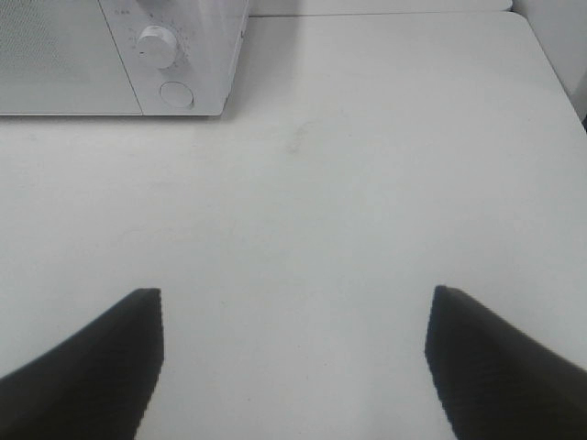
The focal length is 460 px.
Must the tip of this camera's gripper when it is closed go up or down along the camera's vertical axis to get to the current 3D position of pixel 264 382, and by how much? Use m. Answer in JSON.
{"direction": "down", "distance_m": 0.104}

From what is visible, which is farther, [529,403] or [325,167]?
[325,167]

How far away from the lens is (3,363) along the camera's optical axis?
369 mm

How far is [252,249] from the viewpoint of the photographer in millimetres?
423

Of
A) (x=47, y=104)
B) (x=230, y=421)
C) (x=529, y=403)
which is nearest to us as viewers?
(x=529, y=403)

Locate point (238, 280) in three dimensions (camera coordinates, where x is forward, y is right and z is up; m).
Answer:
(0.403, -0.049, -0.069)

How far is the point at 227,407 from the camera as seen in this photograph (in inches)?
13.29

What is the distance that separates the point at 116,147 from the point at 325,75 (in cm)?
26.9

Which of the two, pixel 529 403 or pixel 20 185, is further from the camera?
pixel 20 185

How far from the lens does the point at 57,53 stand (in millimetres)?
474

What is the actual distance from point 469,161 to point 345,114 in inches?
5.85

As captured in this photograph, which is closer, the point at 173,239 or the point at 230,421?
the point at 230,421

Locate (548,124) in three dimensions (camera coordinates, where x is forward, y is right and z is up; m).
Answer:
(0.510, 0.280, 0.087)

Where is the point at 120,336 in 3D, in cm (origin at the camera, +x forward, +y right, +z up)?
(9.4, -3.5, -2.7)

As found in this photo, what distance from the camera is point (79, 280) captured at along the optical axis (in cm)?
41.4

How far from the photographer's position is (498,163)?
0.475 m

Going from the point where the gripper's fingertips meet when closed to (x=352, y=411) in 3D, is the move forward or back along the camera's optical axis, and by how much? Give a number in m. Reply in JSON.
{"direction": "forward", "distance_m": 0.210}

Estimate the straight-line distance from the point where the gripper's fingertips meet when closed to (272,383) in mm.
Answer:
249

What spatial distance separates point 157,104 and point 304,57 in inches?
8.38

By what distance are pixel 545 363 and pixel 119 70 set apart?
19.33 inches

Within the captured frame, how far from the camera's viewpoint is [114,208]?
465 mm

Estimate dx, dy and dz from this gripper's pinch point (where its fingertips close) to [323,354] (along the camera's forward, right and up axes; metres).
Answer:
(0.237, 0.023, -0.087)

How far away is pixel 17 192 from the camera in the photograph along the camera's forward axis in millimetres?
488

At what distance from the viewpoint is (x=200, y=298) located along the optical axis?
39.5 centimetres

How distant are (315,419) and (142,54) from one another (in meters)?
0.360

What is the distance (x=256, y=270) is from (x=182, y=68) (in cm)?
22.6

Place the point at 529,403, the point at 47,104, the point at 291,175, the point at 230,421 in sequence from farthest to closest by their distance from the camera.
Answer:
1. the point at 47,104
2. the point at 291,175
3. the point at 230,421
4. the point at 529,403
